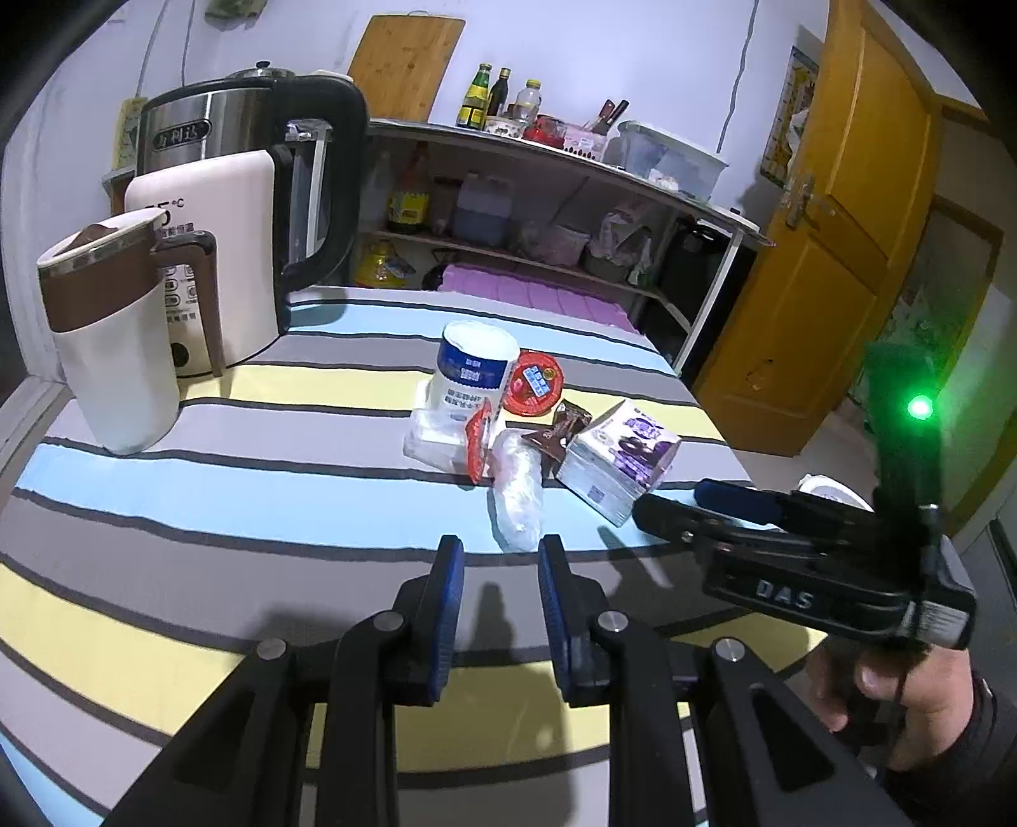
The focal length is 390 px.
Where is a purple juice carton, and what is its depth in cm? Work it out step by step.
Pixel: (620, 455)
Edges: (583, 430), (654, 488)
Apparent size = sqrt((654 - 583)^2 + (488 - 430)^2) = 92 px
True size ≈ 5.2 cm
Distance from the camera = focal length * true size / apparent size = 390 * 5.2 / 92 = 22.0 cm
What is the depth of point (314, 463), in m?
0.200
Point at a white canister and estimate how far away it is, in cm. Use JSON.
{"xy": [473, 373], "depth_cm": 21.3}
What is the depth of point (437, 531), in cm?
19.1
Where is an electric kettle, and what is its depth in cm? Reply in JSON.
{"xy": [253, 242], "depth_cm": 20.5}
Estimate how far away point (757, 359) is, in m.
1.026
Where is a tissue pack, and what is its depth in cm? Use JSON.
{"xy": [436, 438], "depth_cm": 23.6}
